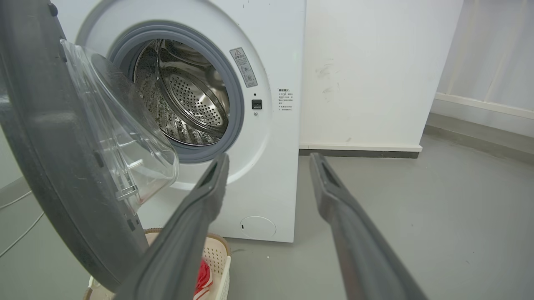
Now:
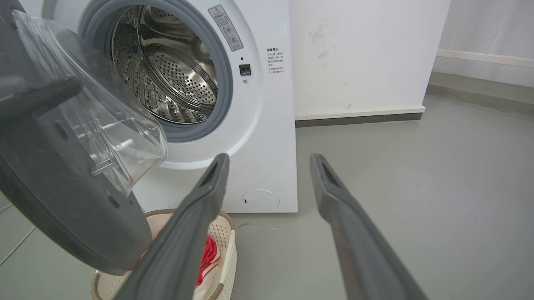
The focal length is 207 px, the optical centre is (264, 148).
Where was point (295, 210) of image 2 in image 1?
[291, 240]
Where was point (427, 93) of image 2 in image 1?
[425, 133]
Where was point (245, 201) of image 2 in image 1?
[242, 226]
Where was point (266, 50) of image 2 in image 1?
[278, 90]
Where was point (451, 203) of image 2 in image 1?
[444, 245]
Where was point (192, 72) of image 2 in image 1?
[203, 95]
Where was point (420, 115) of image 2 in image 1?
[417, 154]
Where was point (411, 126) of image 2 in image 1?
[408, 165]
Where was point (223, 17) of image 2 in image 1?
[243, 58]
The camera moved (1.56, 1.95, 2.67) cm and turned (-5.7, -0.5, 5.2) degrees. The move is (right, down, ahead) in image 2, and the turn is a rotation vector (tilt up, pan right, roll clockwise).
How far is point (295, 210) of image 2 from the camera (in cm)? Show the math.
Same point in image 1: (291, 240)
Lens distortion: small
Without the rotation = (291, 240) rotated by (5.7, 0.5, -5.2) degrees = (299, 214)
Disparity in x = 299 − 295 = 4 px, too small to triangulate
Estimated depth ≈ 66.5 cm
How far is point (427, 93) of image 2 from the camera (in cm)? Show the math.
Same point in image 1: (425, 133)
Lens distortion: small
Without the rotation = (425, 133) rotated by (5.7, 0.5, -5.2) degrees = (428, 97)
Disparity in y = 97 − 93 = 4 px, too small to triangulate
Estimated depth ≈ 128.0 cm
